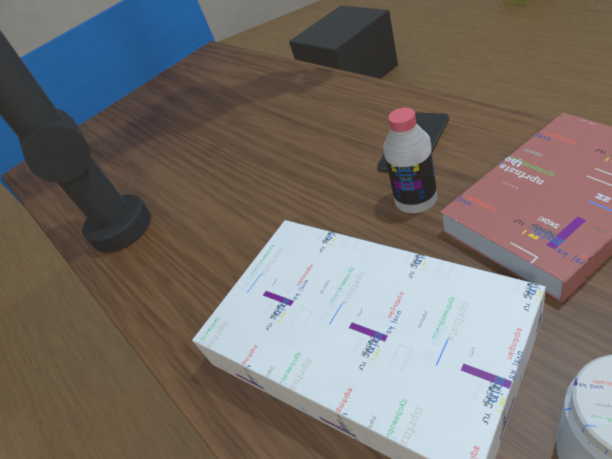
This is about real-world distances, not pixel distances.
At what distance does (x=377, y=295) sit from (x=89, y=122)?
926mm

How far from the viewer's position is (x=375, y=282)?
0.485 m

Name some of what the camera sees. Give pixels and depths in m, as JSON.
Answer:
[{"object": "book", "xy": [544, 207], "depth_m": 0.515}, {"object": "bottle", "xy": [409, 163], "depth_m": 0.554}, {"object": "box", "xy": [380, 341], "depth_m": 0.436}]

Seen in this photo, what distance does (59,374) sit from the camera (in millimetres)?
1824

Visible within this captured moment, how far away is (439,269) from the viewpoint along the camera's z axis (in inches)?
18.63

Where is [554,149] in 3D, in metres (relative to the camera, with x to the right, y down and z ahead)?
(0.301, -0.097, 0.571)

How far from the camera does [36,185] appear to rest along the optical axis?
97.3 cm

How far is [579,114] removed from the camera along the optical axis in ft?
6.550

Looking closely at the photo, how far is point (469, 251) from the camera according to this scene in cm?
54.6

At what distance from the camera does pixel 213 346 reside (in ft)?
1.599

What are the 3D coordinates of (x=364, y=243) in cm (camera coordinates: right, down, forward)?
(6.6, 1.5, 52.6)

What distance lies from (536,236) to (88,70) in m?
1.029

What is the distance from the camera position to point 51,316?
2.069 metres

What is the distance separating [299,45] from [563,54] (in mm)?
1329

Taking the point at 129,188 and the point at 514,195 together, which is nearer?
the point at 514,195

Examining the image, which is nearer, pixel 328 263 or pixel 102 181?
pixel 328 263

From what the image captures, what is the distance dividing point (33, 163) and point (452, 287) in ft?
1.772

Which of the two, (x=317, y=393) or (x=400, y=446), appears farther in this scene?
(x=317, y=393)
